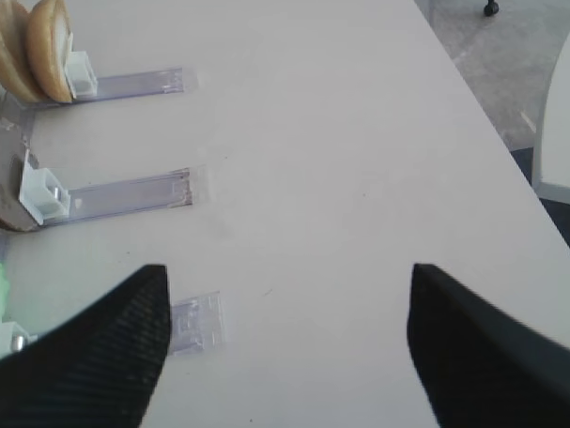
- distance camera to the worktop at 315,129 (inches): 17
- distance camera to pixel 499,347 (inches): 3
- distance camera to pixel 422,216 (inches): 15
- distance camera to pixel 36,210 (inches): 14
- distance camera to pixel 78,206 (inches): 15
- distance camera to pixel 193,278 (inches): 14
